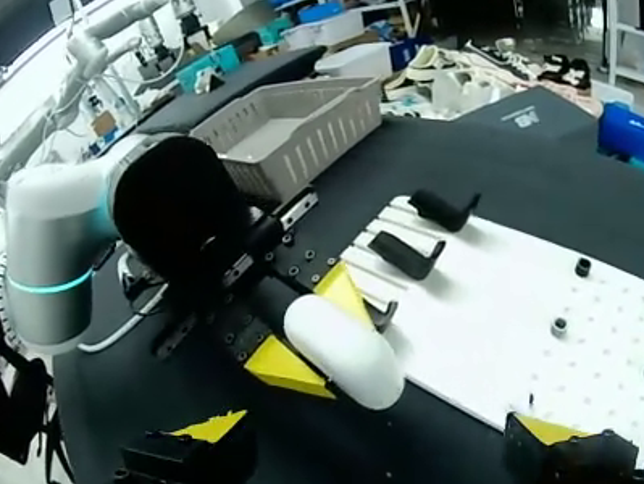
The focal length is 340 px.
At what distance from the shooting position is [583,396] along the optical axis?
0.150 metres

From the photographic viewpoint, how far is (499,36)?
10.050 ft

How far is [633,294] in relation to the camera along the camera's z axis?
17.5 centimetres

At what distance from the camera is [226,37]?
11.578ft

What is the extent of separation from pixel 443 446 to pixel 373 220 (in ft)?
0.770

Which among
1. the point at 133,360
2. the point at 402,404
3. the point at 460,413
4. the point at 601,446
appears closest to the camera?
the point at 601,446

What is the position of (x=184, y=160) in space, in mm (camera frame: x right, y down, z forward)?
(-73, -44, 168)

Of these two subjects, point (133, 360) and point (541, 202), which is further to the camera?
point (133, 360)

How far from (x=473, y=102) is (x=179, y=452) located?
965mm

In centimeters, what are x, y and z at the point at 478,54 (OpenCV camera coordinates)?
(49.3, -67.1, 95.3)

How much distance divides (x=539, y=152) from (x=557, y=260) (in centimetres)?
18.8

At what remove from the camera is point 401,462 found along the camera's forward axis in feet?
0.594

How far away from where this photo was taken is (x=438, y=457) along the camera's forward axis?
0.569 ft

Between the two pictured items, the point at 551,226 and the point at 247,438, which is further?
the point at 551,226

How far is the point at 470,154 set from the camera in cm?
38.3

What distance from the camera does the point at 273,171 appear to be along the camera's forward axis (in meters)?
0.408

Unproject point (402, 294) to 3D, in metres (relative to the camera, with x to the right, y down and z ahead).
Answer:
(0.064, 0.042, 0.264)

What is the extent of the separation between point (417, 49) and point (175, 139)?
3.531 m

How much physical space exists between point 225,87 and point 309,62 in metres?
0.390

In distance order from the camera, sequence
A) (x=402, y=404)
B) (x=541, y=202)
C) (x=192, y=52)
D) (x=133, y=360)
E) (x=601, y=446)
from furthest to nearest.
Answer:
1. (x=192, y=52)
2. (x=133, y=360)
3. (x=541, y=202)
4. (x=402, y=404)
5. (x=601, y=446)

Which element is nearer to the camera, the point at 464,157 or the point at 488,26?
the point at 464,157

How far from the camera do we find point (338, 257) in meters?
0.336

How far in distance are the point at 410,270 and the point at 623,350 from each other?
0.175 m
